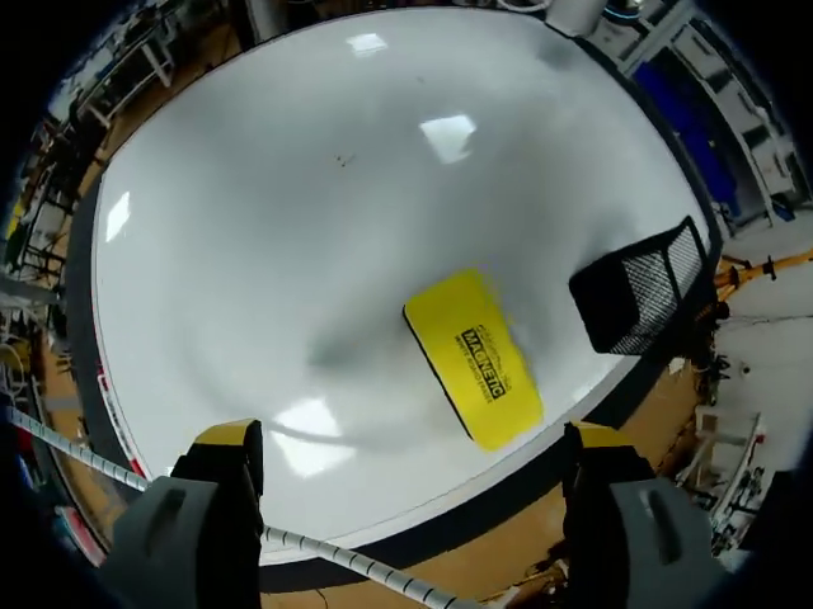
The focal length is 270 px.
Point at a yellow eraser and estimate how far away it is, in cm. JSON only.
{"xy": [455, 320], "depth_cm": 15.2}
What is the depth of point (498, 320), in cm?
15.2
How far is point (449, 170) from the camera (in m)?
0.186
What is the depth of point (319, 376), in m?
0.164
